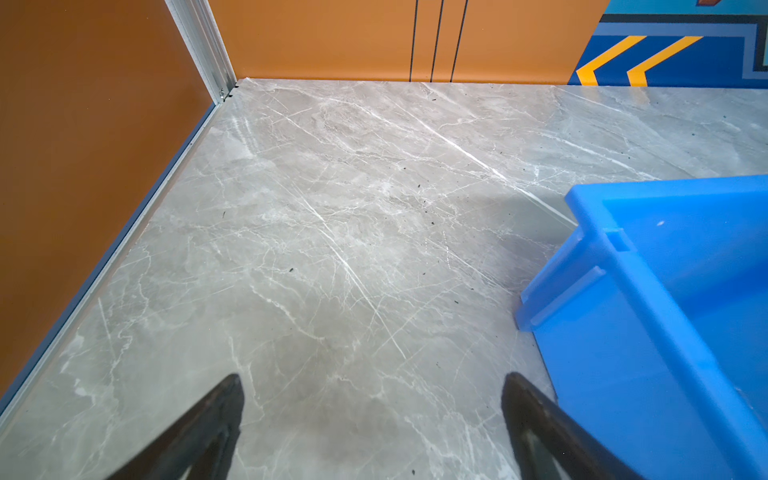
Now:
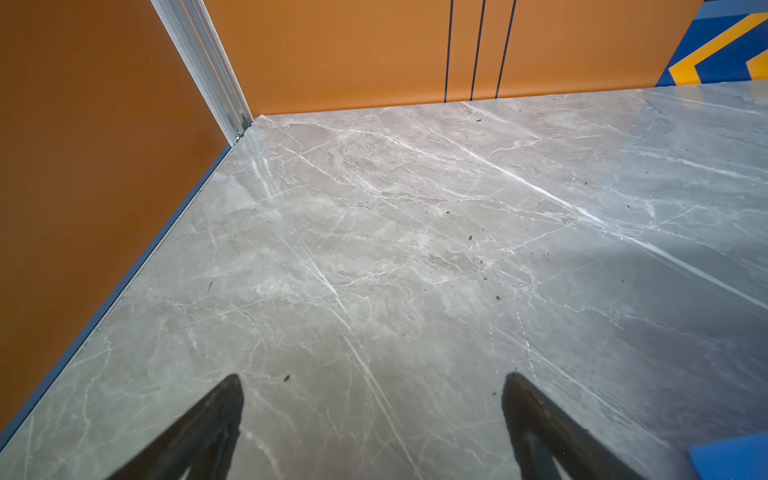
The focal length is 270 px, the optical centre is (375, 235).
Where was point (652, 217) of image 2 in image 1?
[536, 177]
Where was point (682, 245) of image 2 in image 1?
[548, 194]
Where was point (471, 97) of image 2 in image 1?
[430, 79]
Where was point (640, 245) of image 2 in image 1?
[524, 193]
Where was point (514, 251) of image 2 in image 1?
[446, 195]
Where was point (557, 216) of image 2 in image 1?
[478, 174]
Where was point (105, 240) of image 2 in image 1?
[118, 179]
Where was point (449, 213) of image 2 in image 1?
[405, 168]
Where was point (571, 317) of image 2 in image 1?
[475, 234]
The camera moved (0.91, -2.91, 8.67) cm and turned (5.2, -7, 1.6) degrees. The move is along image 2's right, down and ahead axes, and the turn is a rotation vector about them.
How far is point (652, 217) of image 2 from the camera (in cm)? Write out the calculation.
Same point in image 1: (536, 177)
Lens distortion: small
Without the rotation = (536, 177) rotated by (-5.2, 7, -1.6) degrees = (580, 193)
Shift in x = 580 - 652 = -72 px
Pixels from centre = 580 - 375 = 205 px
Depth = (focal length * move right - pixels from centre * move ahead) / shift = (270 * 0.91 - 205 * 8.67) / (-72) = (245.7 - 1777.35) / (-72) = -1531.65 / (-72) = 21.3 cm
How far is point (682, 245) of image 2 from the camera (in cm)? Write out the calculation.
Same point in image 1: (548, 194)
Lens distortion: small
Without the rotation = (548, 194) rotated by (-5.2, 7, -1.6) degrees = (595, 211)
Shift in x = 595 - 682 = -87 px
Pixels from centre = 595 - 375 = 220 px
Depth = (focal length * move right - pixels from centre * move ahead) / shift = (270 * 0.91 - 220 * 8.67) / (-87) = (245.7 - 1907.4) / (-87) = -1661.7 / (-87) = 19.1 cm
